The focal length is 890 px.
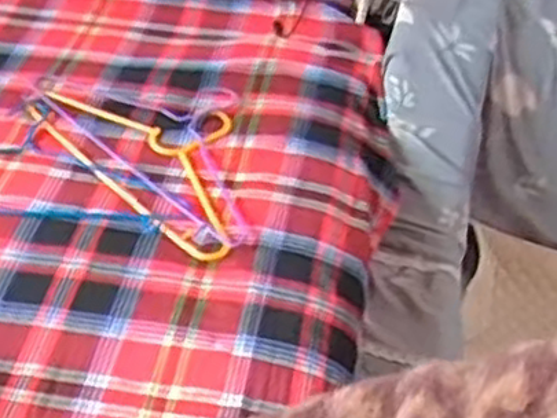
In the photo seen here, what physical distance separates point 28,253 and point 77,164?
0.17 m

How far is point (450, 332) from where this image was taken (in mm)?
1088

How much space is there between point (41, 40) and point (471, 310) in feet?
2.40

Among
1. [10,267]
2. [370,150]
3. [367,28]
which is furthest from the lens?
[367,28]

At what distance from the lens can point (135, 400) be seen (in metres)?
0.87

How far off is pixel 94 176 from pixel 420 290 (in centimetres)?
42.2

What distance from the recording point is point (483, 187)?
130.1 cm

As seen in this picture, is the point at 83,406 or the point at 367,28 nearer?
the point at 83,406

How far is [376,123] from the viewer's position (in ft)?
4.01

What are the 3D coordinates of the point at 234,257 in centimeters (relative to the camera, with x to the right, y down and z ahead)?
(-5.0, 5.5, 100.7)

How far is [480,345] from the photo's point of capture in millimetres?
1256

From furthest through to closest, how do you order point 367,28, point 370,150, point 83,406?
1. point 367,28
2. point 370,150
3. point 83,406

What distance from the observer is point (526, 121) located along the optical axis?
4.139 ft

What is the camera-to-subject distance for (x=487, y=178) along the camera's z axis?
129.1 cm

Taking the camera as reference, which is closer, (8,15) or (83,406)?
(83,406)

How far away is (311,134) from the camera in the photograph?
1.16 m

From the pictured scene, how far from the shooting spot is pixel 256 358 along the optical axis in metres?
0.92

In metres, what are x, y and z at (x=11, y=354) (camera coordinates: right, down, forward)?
(-0.275, 0.149, 0.904)

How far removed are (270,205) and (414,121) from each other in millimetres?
270

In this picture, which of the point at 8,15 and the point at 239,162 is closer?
the point at 239,162

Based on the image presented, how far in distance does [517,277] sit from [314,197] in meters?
0.40

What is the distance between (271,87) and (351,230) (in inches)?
10.32

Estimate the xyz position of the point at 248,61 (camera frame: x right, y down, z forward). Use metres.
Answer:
(-0.044, -0.211, 1.273)
